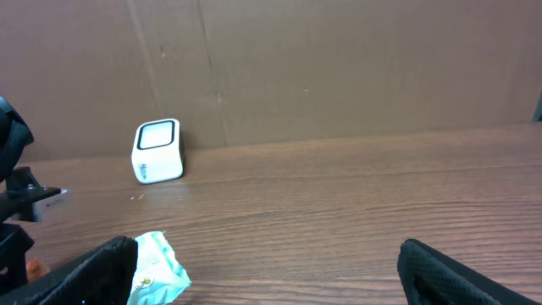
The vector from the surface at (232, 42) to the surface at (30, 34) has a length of 44 centimeters.
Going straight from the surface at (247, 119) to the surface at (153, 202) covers 27 centimeters.
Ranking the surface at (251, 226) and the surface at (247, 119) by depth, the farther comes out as the surface at (247, 119).
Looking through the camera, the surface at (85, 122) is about 67 centimeters away.
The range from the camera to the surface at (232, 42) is 55 centimeters.
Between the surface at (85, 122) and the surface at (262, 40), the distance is 48 centimeters.
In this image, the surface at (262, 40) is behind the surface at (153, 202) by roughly 7 centimeters.
